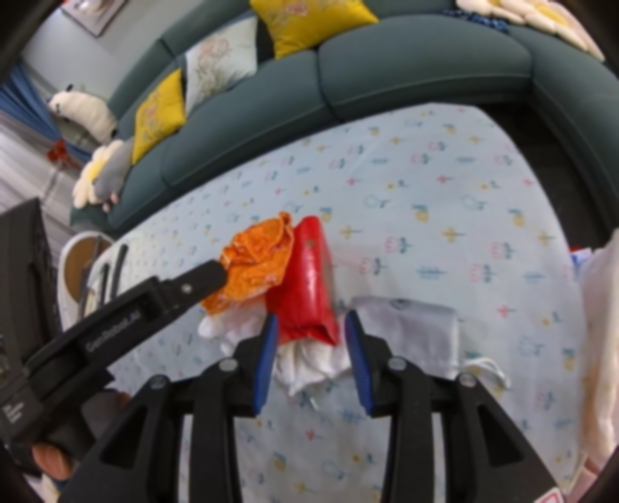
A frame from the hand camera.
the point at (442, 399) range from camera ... 64 mm
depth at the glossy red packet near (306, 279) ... 163 mm
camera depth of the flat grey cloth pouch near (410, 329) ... 148 mm
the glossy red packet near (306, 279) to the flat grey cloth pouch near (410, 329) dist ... 80 mm
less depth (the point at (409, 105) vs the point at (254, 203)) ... the point at (254, 203)
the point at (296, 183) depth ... 290 mm
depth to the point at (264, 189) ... 314 mm
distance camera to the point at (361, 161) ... 258 mm
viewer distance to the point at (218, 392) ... 64 mm
